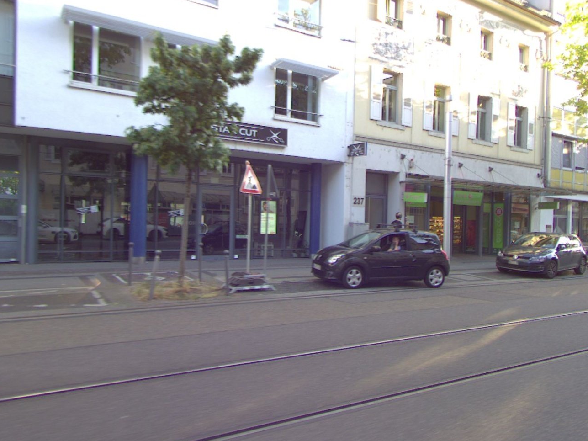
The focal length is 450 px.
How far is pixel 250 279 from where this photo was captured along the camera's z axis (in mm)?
10166

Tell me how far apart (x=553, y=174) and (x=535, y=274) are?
41.0 ft

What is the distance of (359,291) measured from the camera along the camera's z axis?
1009 cm

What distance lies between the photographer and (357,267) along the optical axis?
450 inches

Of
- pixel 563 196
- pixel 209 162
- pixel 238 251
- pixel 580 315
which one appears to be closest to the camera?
pixel 580 315

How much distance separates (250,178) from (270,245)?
19.0 feet

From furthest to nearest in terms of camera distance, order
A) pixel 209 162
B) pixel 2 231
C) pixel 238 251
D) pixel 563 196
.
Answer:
pixel 563 196
pixel 238 251
pixel 2 231
pixel 209 162

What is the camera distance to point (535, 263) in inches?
604

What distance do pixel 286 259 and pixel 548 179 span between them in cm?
1710

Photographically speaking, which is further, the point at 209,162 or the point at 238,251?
the point at 238,251

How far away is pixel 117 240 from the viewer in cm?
1402

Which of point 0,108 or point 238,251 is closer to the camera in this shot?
point 0,108

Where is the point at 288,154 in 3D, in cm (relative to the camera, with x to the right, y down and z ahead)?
(-19, -230, 1623)

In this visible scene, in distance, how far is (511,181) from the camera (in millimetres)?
20223

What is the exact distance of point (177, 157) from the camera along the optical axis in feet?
30.5

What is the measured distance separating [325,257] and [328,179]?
678 centimetres

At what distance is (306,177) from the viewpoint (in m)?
18.5

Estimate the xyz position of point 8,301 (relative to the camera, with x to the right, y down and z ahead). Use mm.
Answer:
(-4996, 1357, 7654)

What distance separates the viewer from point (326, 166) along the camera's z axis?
17930 millimetres

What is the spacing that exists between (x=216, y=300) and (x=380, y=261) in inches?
188

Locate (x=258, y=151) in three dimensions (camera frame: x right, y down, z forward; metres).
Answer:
(-1.24, -2.31, 15.67)

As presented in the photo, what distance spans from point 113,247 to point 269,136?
6110mm

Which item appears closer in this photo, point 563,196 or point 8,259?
point 8,259
